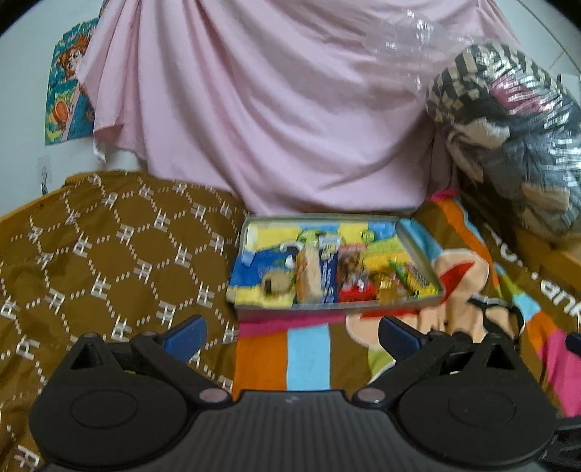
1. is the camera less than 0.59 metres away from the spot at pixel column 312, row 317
Yes.
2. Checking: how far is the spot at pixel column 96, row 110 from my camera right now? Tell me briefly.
0.419 metres or so.
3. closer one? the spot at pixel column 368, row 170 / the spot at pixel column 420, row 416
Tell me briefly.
I'd say the spot at pixel column 420, row 416.
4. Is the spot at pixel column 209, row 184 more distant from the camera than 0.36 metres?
Yes.
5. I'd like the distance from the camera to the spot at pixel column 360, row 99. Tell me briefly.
It's 0.565 metres away.
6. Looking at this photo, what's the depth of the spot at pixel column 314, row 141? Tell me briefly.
0.574 metres.
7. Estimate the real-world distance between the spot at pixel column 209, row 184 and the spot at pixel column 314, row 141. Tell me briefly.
Roughly 0.254 metres.
